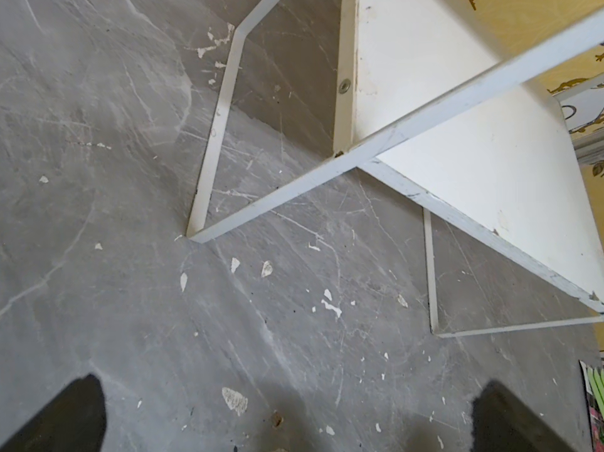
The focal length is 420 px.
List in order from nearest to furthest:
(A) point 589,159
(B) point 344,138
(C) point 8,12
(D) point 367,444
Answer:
(B) point 344,138
(C) point 8,12
(D) point 367,444
(A) point 589,159

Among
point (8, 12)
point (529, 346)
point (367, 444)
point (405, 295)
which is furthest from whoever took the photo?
point (529, 346)

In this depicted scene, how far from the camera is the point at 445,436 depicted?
428 millimetres

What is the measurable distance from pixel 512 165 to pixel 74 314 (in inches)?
11.54

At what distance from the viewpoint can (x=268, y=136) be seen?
377mm

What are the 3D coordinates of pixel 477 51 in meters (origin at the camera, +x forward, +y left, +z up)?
(0.318, -0.135, 0.128)

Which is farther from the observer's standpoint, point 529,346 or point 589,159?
point 589,159

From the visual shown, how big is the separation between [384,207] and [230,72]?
21.2 centimetres

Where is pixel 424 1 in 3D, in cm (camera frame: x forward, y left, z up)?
(27.9, -8.4, 14.6)

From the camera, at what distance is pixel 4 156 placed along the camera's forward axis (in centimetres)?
23.2

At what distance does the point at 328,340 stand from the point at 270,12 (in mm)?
311

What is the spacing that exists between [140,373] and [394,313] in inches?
9.86

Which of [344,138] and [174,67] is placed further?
[174,67]

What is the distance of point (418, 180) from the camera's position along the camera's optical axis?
0.690ft

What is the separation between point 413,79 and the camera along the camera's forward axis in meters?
0.236

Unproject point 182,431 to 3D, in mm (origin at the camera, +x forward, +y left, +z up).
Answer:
(268, 73, -114)

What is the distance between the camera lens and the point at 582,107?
816mm

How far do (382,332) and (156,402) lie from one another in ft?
0.715

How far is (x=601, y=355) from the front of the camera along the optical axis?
0.799m

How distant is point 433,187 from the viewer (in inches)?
8.57

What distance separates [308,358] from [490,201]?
17.6cm

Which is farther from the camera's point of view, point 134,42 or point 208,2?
point 208,2

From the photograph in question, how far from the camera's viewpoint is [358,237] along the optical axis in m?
0.422
